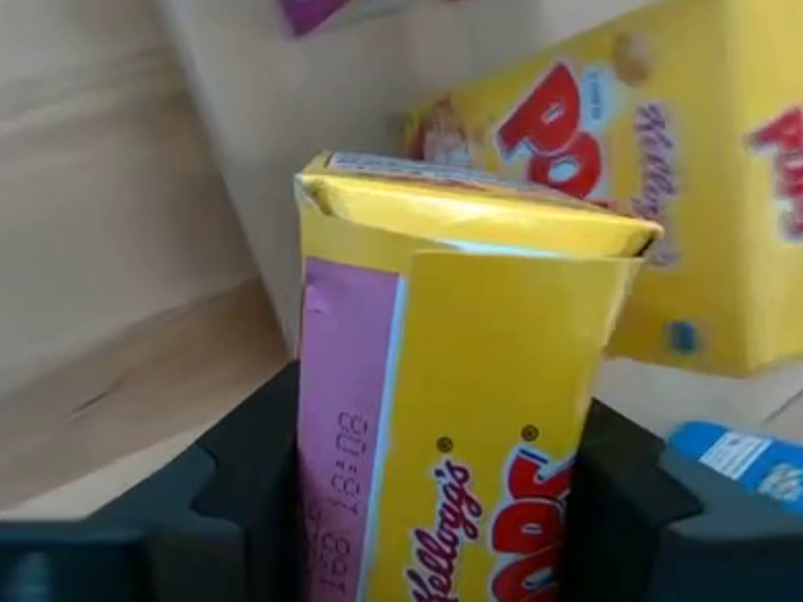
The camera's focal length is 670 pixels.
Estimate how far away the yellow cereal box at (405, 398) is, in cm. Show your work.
True size ≈ 3.1 cm
Opposite edges: (299, 398), (589, 398)
Size in the image = 589 - 299 = 290 px
Depth = focal length · true size / size in the image = 670 · 3.1 / 290 = 7.2 cm
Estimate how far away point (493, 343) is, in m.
0.068
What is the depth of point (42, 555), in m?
0.034
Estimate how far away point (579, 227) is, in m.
0.069
